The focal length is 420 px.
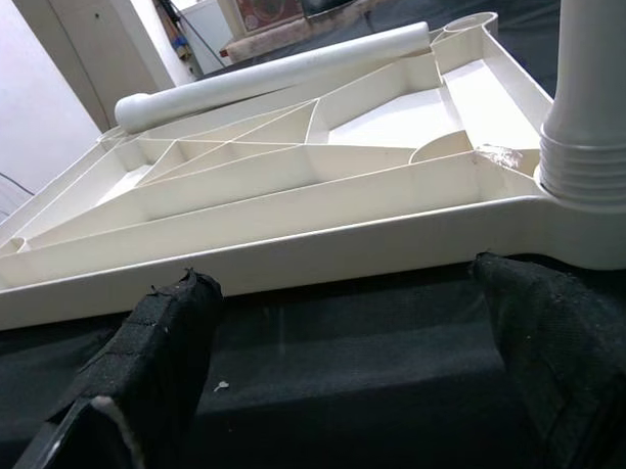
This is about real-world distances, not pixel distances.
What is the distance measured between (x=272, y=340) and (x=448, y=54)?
289 mm

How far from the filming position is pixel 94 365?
6.4 cm

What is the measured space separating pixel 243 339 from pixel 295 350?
0.090 feet

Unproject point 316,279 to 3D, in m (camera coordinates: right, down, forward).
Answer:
(0.002, 0.021, 0.193)

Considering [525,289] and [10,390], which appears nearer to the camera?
[525,289]

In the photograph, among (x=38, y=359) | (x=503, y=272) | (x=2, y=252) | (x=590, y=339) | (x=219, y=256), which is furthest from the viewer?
(x=2, y=252)

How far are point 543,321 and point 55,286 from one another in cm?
23.6

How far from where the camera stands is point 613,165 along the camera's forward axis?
133 millimetres

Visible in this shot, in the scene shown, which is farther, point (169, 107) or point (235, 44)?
point (235, 44)

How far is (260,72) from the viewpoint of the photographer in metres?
0.40

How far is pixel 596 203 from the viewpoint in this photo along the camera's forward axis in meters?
0.14

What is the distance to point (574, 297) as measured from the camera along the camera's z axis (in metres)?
0.07

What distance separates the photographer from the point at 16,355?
0.783 ft

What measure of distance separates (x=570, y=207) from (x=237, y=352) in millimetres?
144

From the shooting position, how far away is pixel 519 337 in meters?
0.08

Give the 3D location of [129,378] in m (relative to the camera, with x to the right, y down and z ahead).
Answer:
(-0.027, 0.022, 0.063)

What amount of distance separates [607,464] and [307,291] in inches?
5.67

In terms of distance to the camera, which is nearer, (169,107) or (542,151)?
(542,151)

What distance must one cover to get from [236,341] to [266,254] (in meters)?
0.04

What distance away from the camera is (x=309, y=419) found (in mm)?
152

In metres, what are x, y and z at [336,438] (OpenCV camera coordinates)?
(0.008, 0.072, 0.146)

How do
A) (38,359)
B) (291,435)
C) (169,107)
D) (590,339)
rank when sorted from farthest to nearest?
(169,107) > (38,359) > (291,435) > (590,339)

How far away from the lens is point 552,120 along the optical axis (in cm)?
14.4
